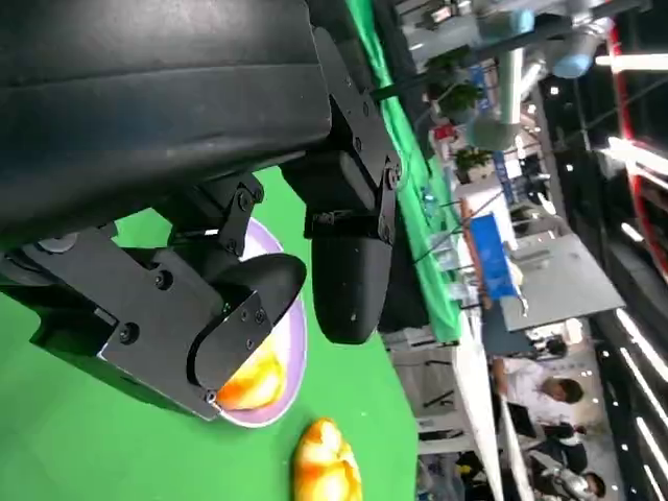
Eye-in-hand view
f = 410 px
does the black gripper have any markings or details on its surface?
its dark, smooth parts are dotted with small round screws.
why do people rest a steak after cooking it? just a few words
so it stays juicy
does the camera sit more than 0.74 metres from the loose bun seen at (326, 463)
(Y/N)
N.
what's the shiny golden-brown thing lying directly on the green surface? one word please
bread
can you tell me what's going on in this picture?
a black robotic gripper hangs over a green table with some food on it, in a big busy indoor space with people in the background.
